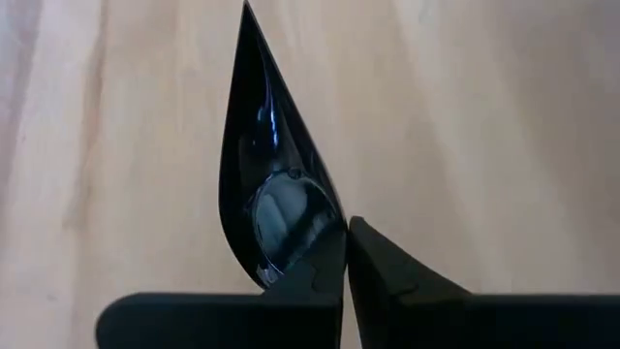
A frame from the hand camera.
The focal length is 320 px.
Comparing pixel (x=547, y=14) with pixel (x=435, y=150), the object at greater depth is pixel (x=547, y=14).
From the viewpoint of this photo, pixel (x=561, y=18) is 18.8 centimeters away.
The distance from the camera to pixel (x=306, y=91) comes out to 18.1 centimeters.
The straight-line distance between pixel (x=587, y=77) and pixel (x=435, y=150) is 10.0 centimeters.
The camera sees pixel (x=587, y=77) at a depth of 17.4 centimeters.
